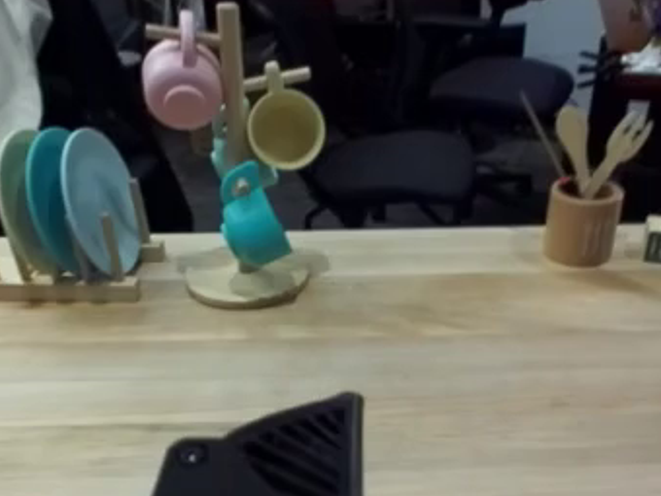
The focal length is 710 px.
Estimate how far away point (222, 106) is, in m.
0.52
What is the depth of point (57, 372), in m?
0.49
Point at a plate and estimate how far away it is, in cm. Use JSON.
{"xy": [92, 166], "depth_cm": 55.5}
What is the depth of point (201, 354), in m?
0.51
